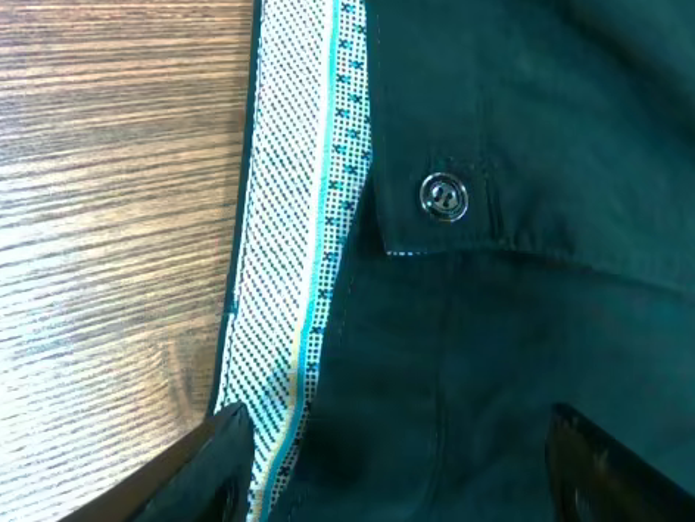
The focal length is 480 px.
Aiming the tool tip at the snap button @ (443,196) without moving forward requires 0.5 inches right and 1.1 inches up.
The distance from the camera to the dark fabric @ (644,285) is 6.5 inches.
Depth-wise, along the approach, the snap button @ (443,196) lies in front of the fingers by 2.3 inches.
The lateral shift required before the jaws line up with the dark fabric @ (644,285) is 3.3 inches right.
